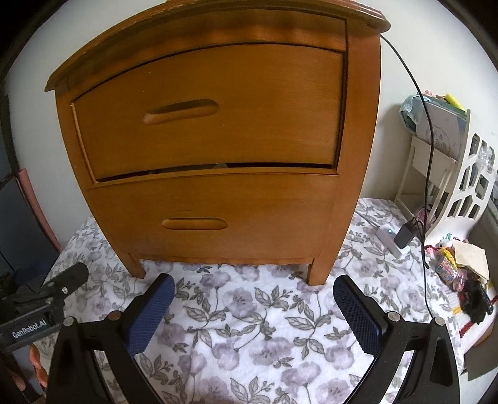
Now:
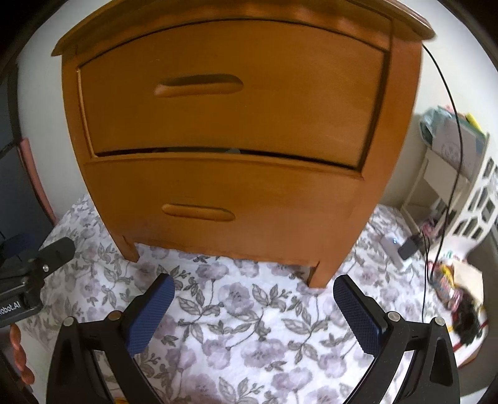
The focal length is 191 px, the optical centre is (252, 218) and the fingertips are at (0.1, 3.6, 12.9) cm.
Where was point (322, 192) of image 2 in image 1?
[304, 193]
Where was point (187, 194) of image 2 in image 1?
[183, 209]
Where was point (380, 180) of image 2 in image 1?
[356, 174]
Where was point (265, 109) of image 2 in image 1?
[242, 125]
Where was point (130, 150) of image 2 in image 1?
[128, 174]
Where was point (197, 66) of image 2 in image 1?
[177, 94]
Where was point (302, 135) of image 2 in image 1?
[278, 144]
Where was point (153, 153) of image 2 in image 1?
[148, 175]
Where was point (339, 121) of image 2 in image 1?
[309, 125]
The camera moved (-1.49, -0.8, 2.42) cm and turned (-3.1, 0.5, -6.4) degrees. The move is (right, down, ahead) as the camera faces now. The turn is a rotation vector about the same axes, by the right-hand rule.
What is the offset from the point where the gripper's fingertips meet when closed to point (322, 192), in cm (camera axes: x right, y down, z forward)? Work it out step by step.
Match in image 1: (304, 193)
Lens distortion: too large to triangulate
Depth by eye ~ 21.1 cm
Right of the camera ~ 8.2 cm
Down from the camera ~ -3.1 cm
From the fingertips = (right, down, depth) - fingertips = (8.2, -3.1, 21.1) - (0.1, 3.6, 12.9) = (8.1, -6.7, 8.2) cm
Between the fingers? no
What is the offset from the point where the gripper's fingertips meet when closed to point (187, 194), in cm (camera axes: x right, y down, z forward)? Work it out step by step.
Match in image 1: (183, 209)
Lens distortion: small
With the camera's turn undone = (183, 209) rotated by (3.1, -0.5, 6.4) degrees = (183, 191)
Disparity in x = 183 - 187 = -4 px, too small to triangulate
Depth by eye ~ 22.6 cm
Right of the camera ~ -8.0 cm
Down from the camera ~ -3.0 cm
From the fingertips = (right, down, depth) - fingertips = (-8.0, -3.0, 22.6) - (0.1, 3.6, 12.9) = (-8.1, -6.6, 9.7) cm
Between the fingers? no
